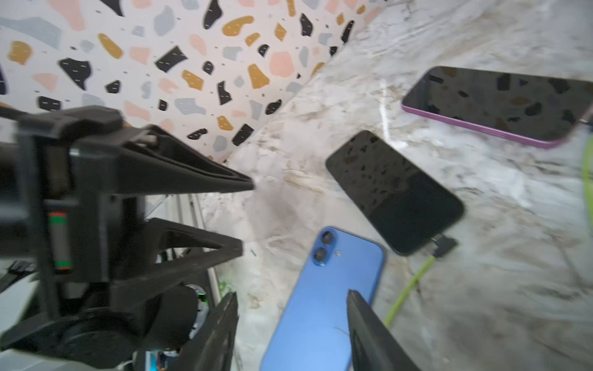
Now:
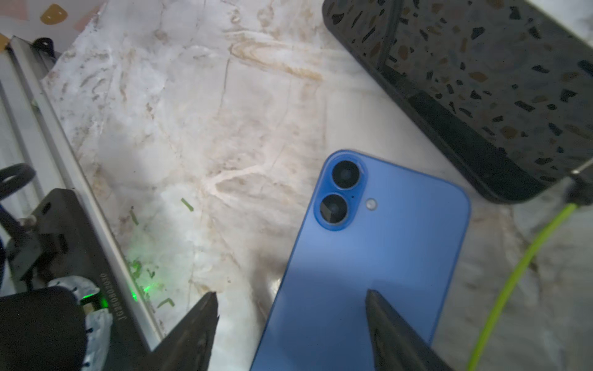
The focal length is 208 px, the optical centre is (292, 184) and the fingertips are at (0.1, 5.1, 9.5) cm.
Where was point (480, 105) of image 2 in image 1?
[390, 208]
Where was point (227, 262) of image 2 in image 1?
[268, 284]
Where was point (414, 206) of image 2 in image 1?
[357, 254]
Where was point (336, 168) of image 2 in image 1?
[323, 234]
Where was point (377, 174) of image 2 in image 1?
[341, 238]
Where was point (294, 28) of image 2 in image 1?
[314, 169]
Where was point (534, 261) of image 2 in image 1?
[419, 287]
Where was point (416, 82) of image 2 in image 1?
[363, 197]
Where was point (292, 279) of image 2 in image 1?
[297, 291]
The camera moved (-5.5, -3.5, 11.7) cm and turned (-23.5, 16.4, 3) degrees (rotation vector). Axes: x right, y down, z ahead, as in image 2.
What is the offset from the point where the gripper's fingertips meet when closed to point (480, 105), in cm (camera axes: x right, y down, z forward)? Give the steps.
Match in image 1: (390, 208)
Lens distortion: small
Without the rotation = (390, 208) rotated by (23.5, -16.4, -3) degrees = (325, 118)
Disparity in x = 325 - 480 = -155 px
Pixels from centre = 325 - 292 = 33 px
Depth = (focal length * move right - pixels from centre * move ahead) / disparity = (208 * (-5.5) - 33 * 11.7) / (-155) = (-1144 - 386.1) / (-155) = -1530.1 / (-155) = 9.9 cm
Right of the camera ~ 9.0 cm
Down from the camera ~ -3.5 cm
Offset = (right, down, depth) - fingertips = (9.0, -3.5, 9.9) - (0.1, 5.1, 9.5) = (8.9, -8.6, 0.4) cm
Between the fingers? no
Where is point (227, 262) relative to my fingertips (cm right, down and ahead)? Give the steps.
Match in image 1: (268, 284)
Lens distortion: small
Without the rotation = (268, 284) rotated by (23.5, -16.4, -3) degrees = (212, 197)
Disparity in y = 197 - 262 = -65 px
Pixels from centre = 197 - 184 = 13 px
Depth = (focal length * move down - pixels from centre * move ahead) / disparity = (208 * (-3.5) - 13 * 11.7) / (-65) = (-728 - 152.1) / (-65) = -880.1 / (-65) = 13.5 cm
Right of the camera ~ -4.2 cm
Down from the camera ~ 4.8 cm
Offset = (right, down, depth) - fingertips = (-4.2, 4.8, 13.5) - (0.1, 5.1, 9.5) = (-4.3, -0.3, 4.0) cm
Between the fingers? no
